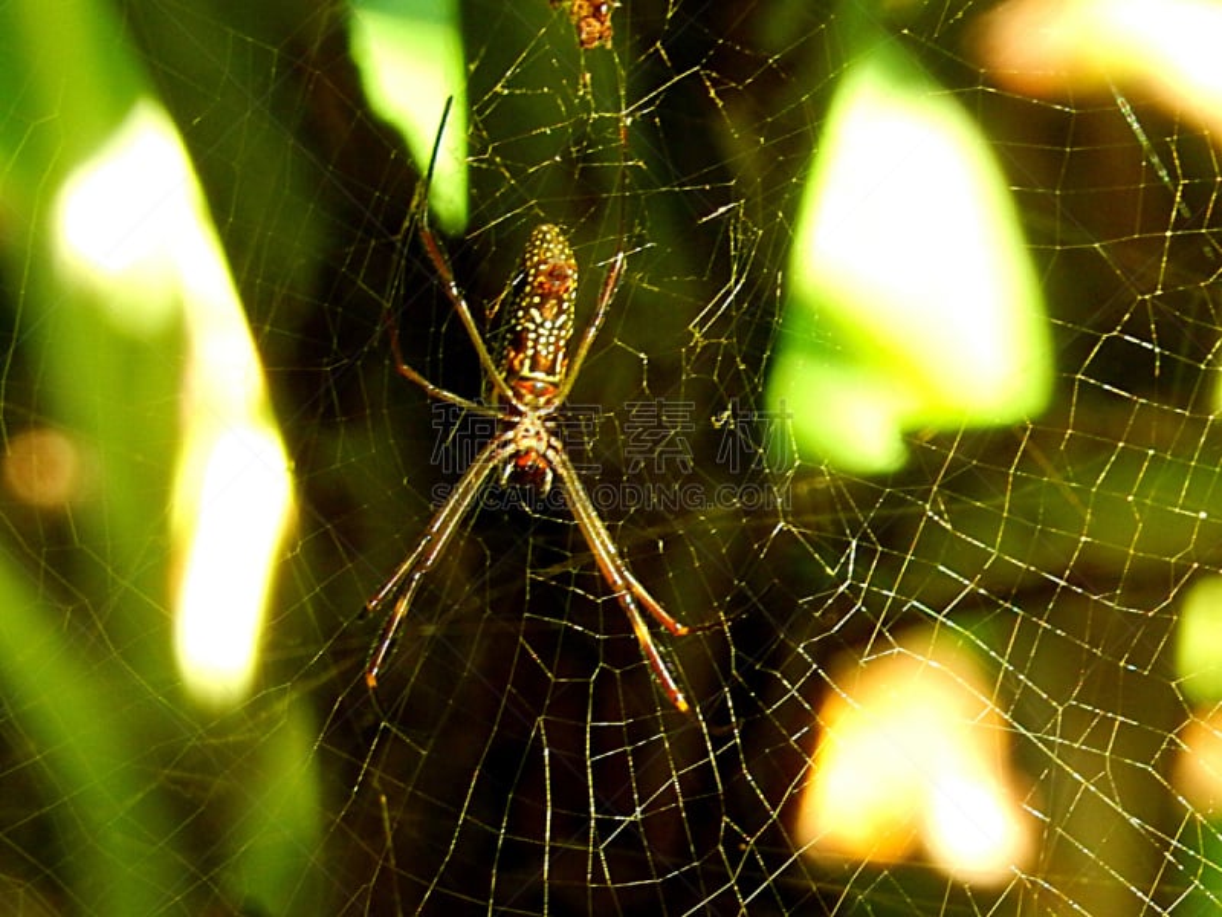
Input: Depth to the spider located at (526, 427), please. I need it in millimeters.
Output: 179 mm.
